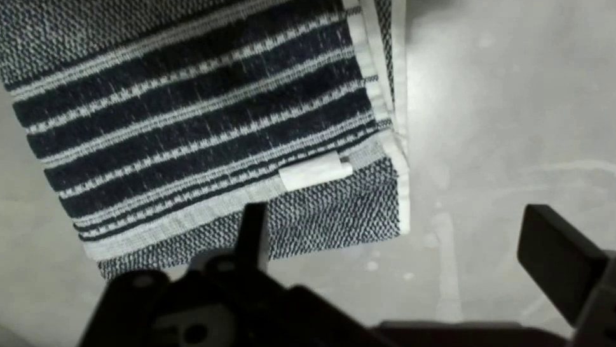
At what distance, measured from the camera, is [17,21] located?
238 mm

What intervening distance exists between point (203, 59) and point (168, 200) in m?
0.084

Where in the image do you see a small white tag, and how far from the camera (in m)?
[314,171], 0.260 m

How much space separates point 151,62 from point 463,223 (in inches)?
8.88

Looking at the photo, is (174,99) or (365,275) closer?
(174,99)

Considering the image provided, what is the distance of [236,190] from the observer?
0.869ft

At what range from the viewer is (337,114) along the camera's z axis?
24.8 cm

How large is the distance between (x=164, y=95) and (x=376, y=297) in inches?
8.52

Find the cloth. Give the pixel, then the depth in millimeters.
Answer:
(169, 18), 235 millimeters

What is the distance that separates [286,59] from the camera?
237mm

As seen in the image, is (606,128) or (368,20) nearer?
(368,20)

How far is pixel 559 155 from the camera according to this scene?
296 millimetres

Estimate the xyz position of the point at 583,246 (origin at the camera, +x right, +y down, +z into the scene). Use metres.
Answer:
(0.076, 0.020, 0.128)

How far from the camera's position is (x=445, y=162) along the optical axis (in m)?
0.301

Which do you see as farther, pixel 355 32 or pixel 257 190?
pixel 257 190

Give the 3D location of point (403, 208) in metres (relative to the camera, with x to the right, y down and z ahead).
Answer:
(0.056, 0.020, 0.272)

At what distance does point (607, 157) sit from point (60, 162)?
0.332 m

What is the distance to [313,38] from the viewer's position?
23.1 centimetres

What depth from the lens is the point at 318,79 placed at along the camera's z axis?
0.789 ft
